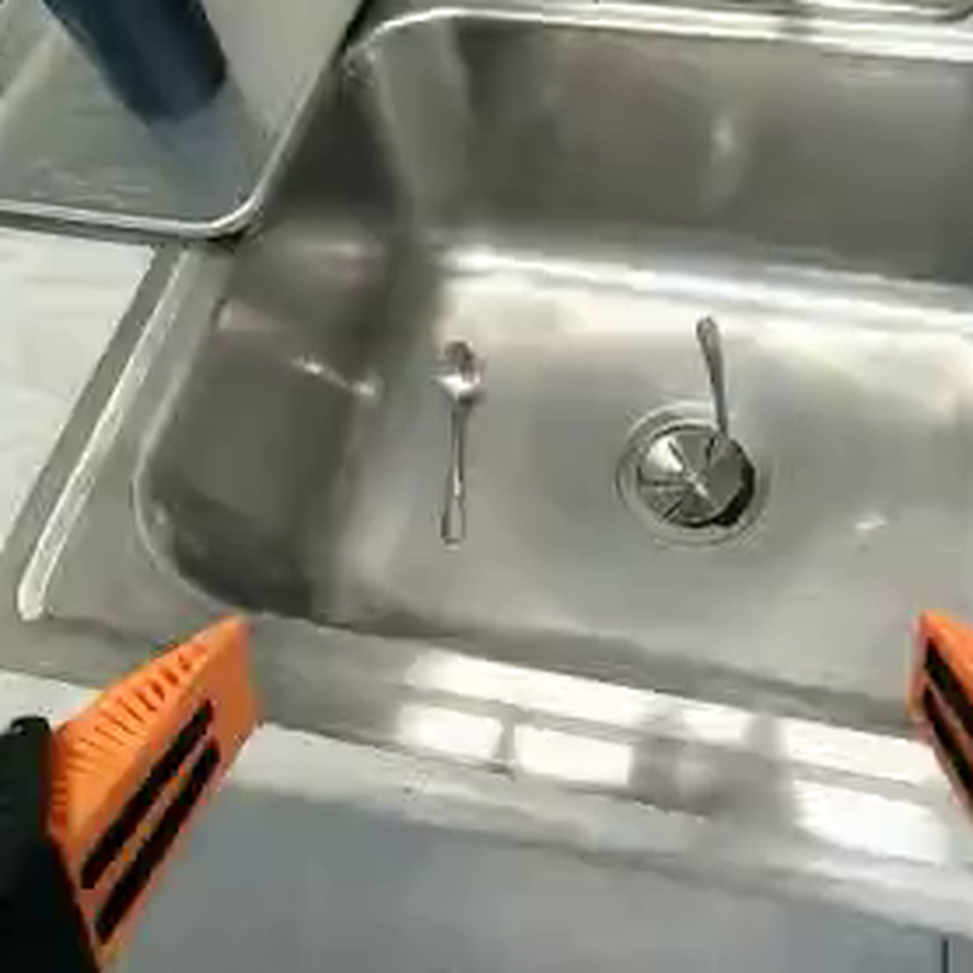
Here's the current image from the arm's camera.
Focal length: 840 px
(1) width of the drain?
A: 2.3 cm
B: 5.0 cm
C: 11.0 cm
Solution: C
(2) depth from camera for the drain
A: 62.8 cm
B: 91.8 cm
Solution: A
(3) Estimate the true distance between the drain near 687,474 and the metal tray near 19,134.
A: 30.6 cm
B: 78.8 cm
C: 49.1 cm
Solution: C
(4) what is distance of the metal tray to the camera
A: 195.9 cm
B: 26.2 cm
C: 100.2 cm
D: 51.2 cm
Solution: D
